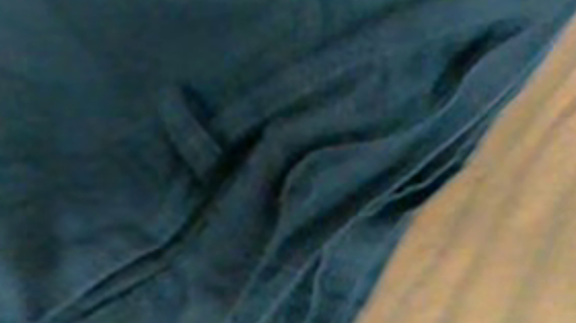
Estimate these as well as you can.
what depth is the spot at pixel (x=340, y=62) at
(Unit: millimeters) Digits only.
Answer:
266
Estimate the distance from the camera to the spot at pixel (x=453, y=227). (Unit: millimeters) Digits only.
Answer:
248
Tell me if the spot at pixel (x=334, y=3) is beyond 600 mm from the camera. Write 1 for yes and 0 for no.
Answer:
0
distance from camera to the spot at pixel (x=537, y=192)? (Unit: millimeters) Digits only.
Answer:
248
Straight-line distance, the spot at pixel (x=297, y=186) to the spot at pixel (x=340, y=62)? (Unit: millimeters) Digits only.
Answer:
50
